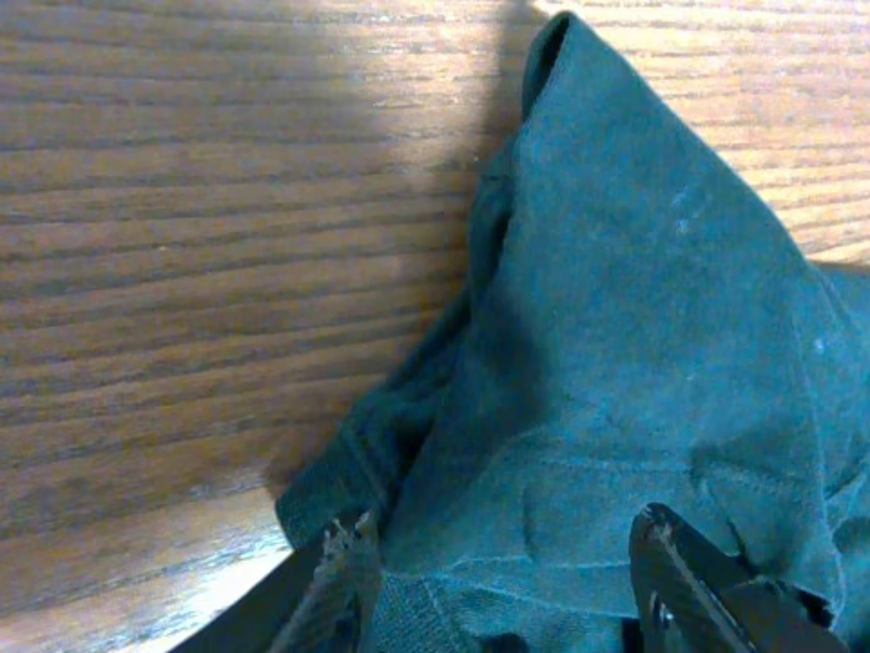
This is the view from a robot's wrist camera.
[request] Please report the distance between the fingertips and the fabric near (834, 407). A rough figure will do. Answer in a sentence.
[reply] It's 13cm.
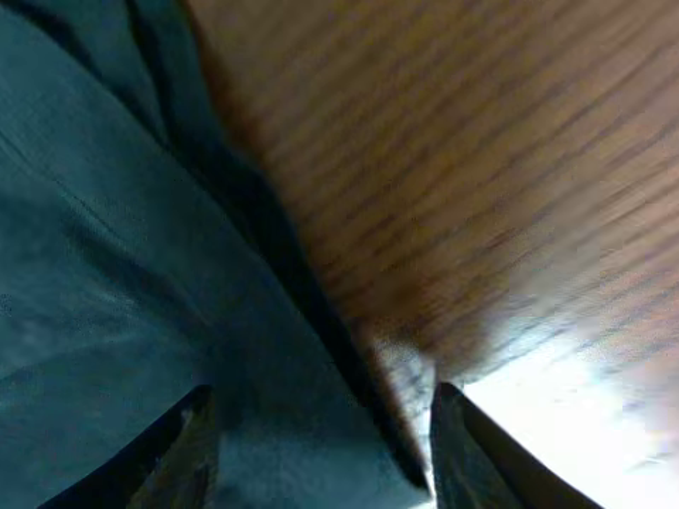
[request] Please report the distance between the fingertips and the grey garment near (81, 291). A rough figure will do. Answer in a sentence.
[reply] It's 6cm.
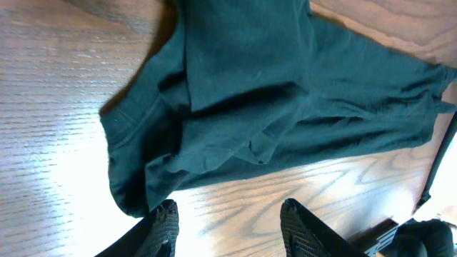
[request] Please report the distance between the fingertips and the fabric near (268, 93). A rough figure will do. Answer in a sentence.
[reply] It's 14cm.
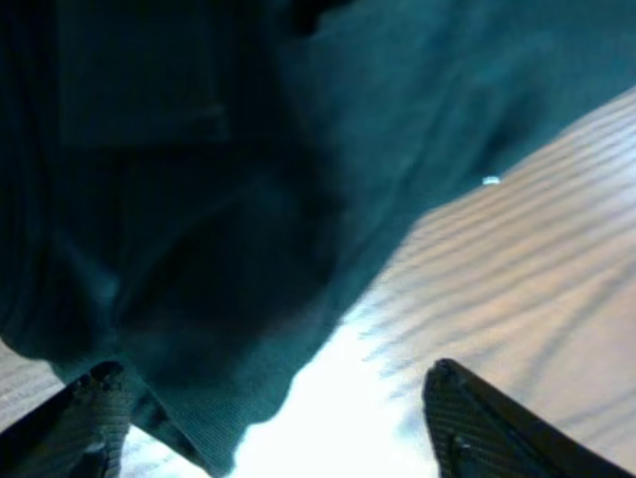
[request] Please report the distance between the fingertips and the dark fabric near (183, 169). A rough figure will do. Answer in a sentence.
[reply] It's 5cm.
